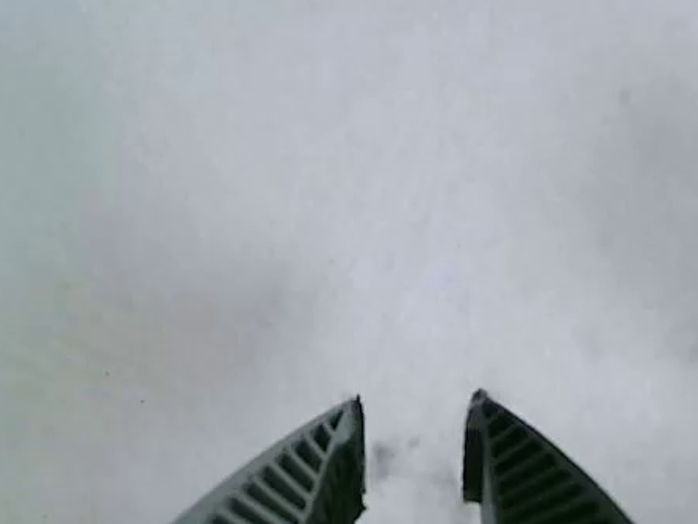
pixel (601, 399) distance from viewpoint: 20.2 centimeters
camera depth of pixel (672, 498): 19.1 centimeters
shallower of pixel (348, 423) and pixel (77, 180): pixel (348, 423)
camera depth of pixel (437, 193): 22.7 centimeters
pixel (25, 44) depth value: 25.8 centimeters
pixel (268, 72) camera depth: 24.7 centimeters
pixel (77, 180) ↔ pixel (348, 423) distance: 15.6 centimeters
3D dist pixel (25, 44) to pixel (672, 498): 25.6 centimeters
